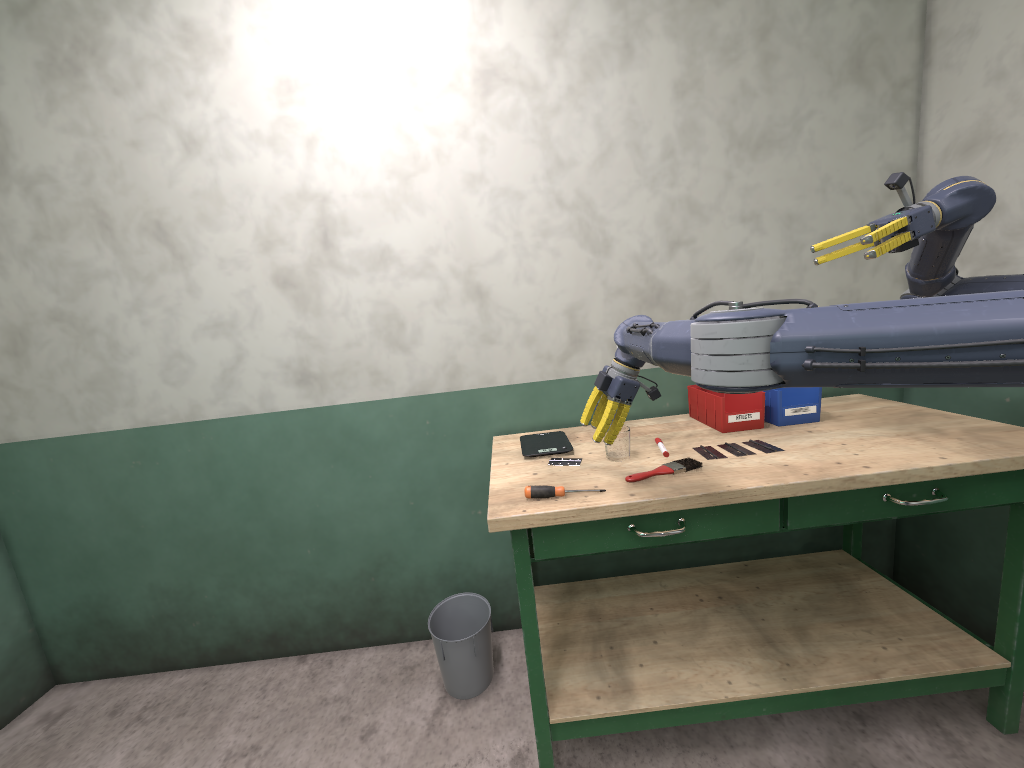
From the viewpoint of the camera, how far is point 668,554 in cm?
165.0

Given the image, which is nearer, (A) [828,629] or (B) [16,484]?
(A) [828,629]

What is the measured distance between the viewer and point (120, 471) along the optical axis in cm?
152.3

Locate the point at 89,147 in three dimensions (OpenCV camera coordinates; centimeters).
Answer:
(-148.5, -83.1, 133.4)

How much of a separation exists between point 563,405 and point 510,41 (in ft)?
4.297

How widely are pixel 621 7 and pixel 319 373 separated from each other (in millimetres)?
1700

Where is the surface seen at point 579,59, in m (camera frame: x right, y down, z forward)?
(0.237, -1.138, 1.331)

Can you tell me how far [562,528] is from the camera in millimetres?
962

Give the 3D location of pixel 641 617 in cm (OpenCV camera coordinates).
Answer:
(46.8, 84.4, 137.1)

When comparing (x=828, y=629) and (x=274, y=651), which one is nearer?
(x=828, y=629)

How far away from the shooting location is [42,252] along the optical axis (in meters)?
1.385

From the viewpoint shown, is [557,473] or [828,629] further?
[828,629]

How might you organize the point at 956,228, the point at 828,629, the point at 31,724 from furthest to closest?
the point at 31,724, the point at 828,629, the point at 956,228

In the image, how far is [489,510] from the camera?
93.0 cm

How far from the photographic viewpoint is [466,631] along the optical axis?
1.578m

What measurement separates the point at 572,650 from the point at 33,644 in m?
2.274

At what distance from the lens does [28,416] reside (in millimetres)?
1481

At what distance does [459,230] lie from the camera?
4.633ft

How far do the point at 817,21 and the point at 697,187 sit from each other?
2.192 feet

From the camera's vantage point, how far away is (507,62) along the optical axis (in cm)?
132.6

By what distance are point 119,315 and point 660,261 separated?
2056 mm

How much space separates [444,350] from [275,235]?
0.741 metres

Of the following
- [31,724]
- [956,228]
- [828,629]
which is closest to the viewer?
[956,228]
